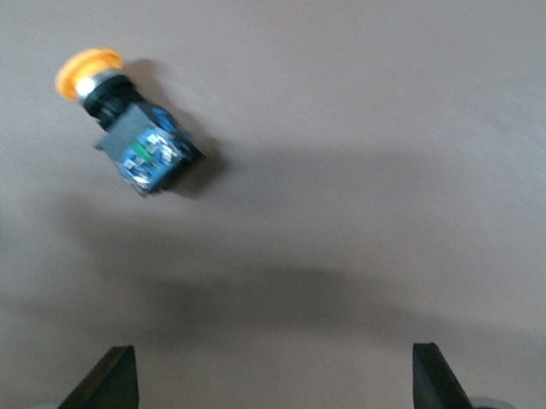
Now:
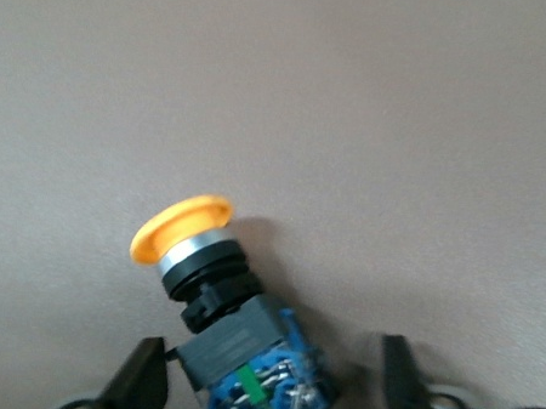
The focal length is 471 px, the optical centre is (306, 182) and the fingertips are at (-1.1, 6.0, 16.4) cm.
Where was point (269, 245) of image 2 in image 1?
[151, 76]
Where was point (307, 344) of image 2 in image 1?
[175, 128]
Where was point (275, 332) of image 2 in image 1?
[150, 122]
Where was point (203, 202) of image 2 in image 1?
[95, 53]
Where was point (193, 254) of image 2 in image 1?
[97, 87]
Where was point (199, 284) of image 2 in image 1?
[102, 103]
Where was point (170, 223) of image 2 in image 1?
[78, 70]
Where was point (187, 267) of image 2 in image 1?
[95, 95]
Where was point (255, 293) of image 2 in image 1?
[135, 101]
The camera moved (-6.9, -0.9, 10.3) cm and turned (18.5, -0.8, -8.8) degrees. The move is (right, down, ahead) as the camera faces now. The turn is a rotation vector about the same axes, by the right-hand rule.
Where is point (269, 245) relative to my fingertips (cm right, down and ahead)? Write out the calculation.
Match in image 1: (151, 76)
Lens distortion: small
With the camera's turn undone = (151, 76) rotated by (-18.5, 0.8, 8.8) degrees = (168, 208)
Shift in x = 168 − 269 = -101 px
Pixels from centre = 168 − 306 = -138 px
Depth = (focal length × move right − pixels from centre × move ahead) / shift = (471 × (-6.9) − (-138) × 10.3) / (-101) = (-3249.9 − (-1421.4)) / (-101) = -1828.5 / (-101) = 18.1 cm
Right of the camera = (x − centre x) × depth / focal length = (269 − 306) × 18.1 / 471 = -1.4 cm
Down from the camera = (y − centre y) × depth / focal length = (245 − 182) × 18.1 / 471 = 2.4 cm
From the fingertips = (right, down, depth) − fingertips = (-1.4, 2.4, 18.1) − (-1.1, 6.0, 16.4) = (-0.3, -3.6, 1.7) cm
If I closed now, would that point be between the fingertips? no
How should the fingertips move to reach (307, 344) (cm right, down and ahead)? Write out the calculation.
Match in image 1: (175, 128)
Lens distortion: small
With the camera's turn undone = (175, 128) rotated by (-18.5, 0.8, 8.8) degrees = (179, 262)
Shift in x = 179 − 307 = -128 px
Pixels from centre = 179 − 306 = -127 px
Depth = (focal length × move right − pixels from centre × move ahead) / shift = (471 × (-6.9) − (-127) × 10.3) / (-128) = (-3249.9 − (-1308.1)) / (-128) = -1941.8 / (-128) = 15.2 cm
Right of the camera = (x − centre x) × depth / focal length = (307 − 306) × 15.2 / 471 = 0.0 cm
Down from the camera = (y − centre y) × depth / focal length = (344 − 182) × 15.2 / 471 = 5.2 cm
From the fingertips = (right, down, depth) − fingertips = (0.0, 5.2, 15.2) − (-1.1, 6.0, 16.4) = (1.1, -0.8, -1.2) cm
If I closed now, would that point be between the fingertips? yes
